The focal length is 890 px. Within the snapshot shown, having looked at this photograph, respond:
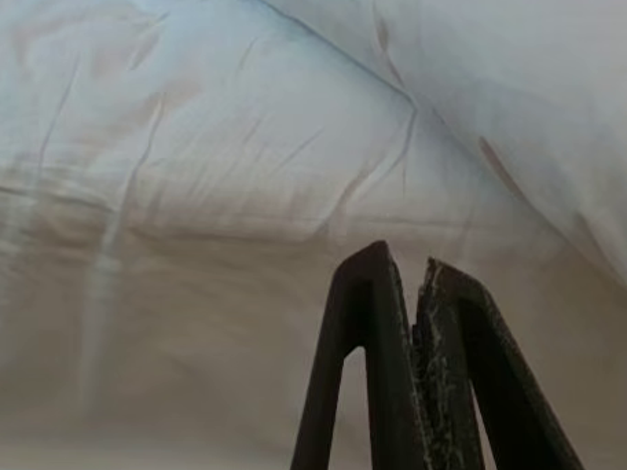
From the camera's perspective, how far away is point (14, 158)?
1.507 ft

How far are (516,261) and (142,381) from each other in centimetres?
22.4

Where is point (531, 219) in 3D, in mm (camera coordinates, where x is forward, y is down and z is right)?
(412, -7, 101)

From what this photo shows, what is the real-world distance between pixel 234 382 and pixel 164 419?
58 mm

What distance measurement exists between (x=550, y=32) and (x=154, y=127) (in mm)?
203

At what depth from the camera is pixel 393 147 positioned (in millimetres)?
436

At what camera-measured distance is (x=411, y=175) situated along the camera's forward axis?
0.429 meters

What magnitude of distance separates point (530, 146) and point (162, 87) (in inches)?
8.19

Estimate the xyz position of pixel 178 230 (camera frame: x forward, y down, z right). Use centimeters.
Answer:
(44.8, -0.1, -6.6)

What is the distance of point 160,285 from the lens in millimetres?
468

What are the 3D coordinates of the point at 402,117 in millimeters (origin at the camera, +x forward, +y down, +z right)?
(442, -56, 44)

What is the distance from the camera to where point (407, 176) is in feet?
1.407

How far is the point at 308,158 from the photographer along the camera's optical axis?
17.28 inches

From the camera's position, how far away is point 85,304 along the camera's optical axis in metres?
0.483

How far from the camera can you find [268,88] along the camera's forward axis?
0.466m

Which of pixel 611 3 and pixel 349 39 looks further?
pixel 349 39

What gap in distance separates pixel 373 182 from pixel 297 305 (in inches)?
3.03

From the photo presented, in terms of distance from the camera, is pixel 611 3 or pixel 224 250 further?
pixel 224 250

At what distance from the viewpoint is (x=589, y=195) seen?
34.1cm

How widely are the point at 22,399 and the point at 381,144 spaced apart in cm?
26.7
